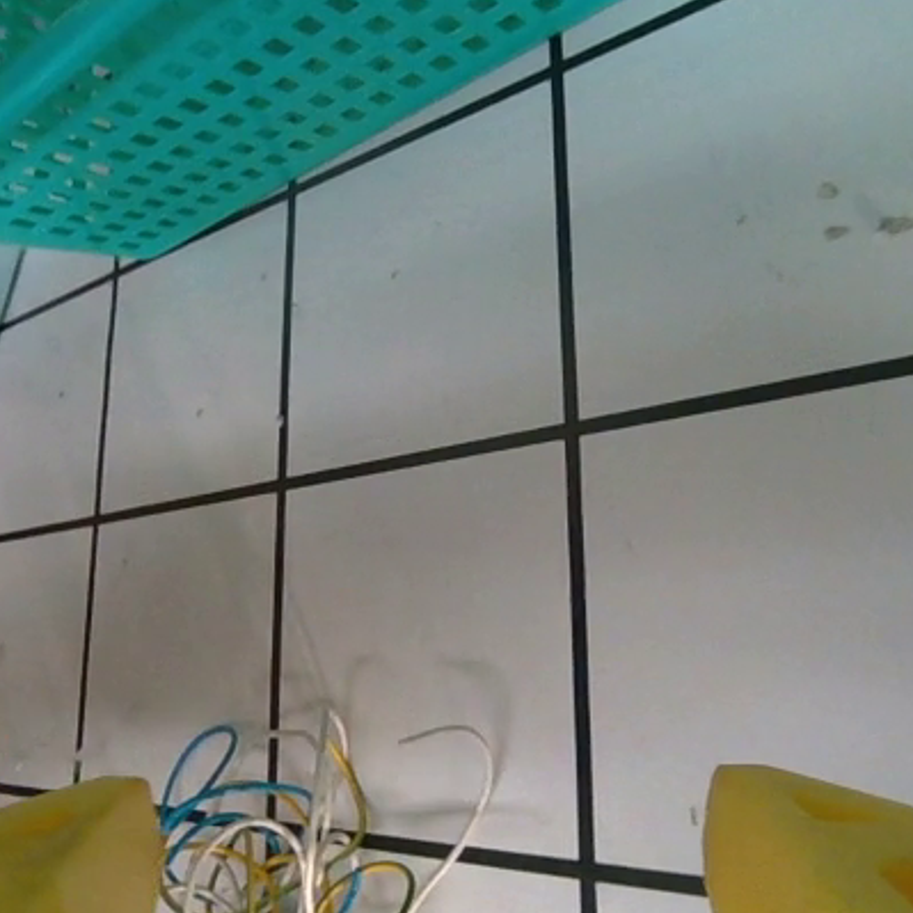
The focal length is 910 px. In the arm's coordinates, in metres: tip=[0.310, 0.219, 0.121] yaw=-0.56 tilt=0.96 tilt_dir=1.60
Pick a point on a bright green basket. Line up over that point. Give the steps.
Bright green basket: at (94, 90)
Where the gripper would land: (778, 783)
Gap right in the picture ≈ -0.113 m
Gap up in the picture ≈ 0.163 m
Picture right, in the arm's axes = (cos(yaw), sin(yaw)) = (cos(-0.56), sin(-0.56)) = (0.847, -0.531)
Picture up, in the arm's axes = (-sin(yaw), cos(yaw)) = (0.531, 0.847)
Move = gap right * picture right + gap up * picture up = -0.113 * (0.847, -0.531) + 0.163 * (0.531, 0.847) = (-0.009, 0.198) m
Target = tip + move = (0.310, 0.219) + (-0.009, 0.198) = (0.301, 0.417) m
Length of the move = sqrt((-0.009)^2 + 0.198^2) = 0.198 m
Lined up before moving (within 0.02 m)? 0.198 >= 0.02, so no
